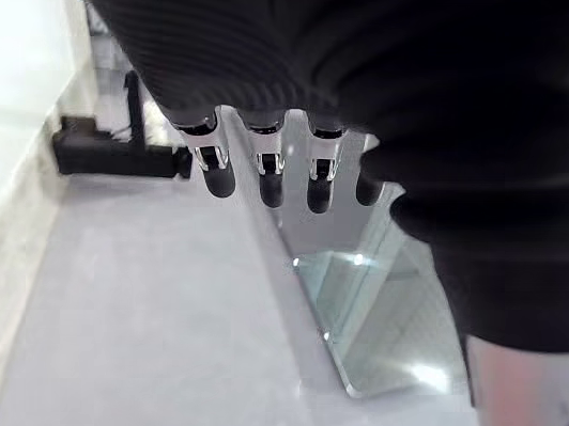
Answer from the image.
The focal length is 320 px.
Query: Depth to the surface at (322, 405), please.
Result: It's about 30.0 centimetres away.
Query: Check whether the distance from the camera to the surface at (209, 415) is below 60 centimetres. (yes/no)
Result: Yes.
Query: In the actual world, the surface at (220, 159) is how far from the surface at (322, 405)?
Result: I'd say 26.4 centimetres.
